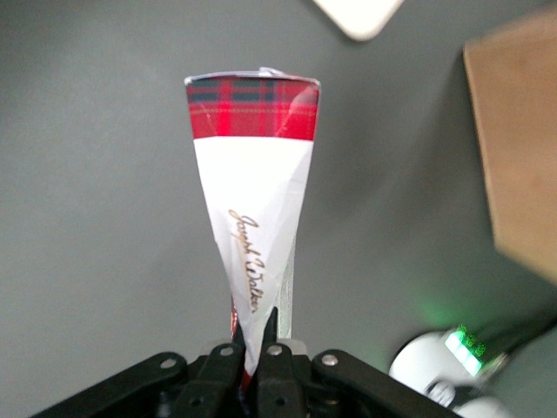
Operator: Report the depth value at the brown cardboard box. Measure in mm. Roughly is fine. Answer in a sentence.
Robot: The z-distance from the camera to the brown cardboard box is 416 mm.
